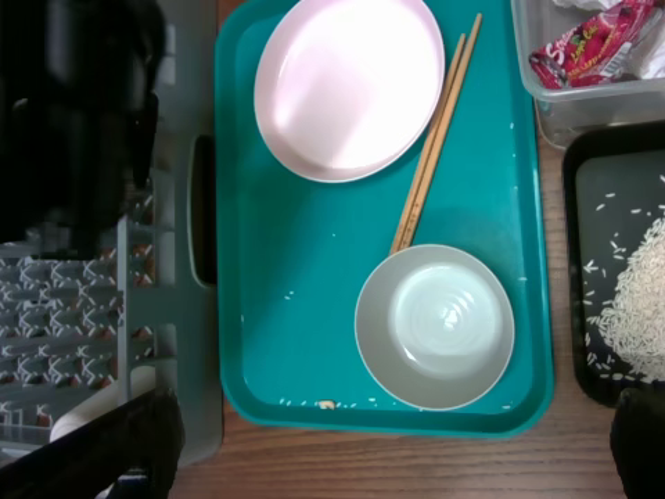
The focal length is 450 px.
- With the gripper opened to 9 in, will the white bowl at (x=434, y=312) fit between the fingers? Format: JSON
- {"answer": true}
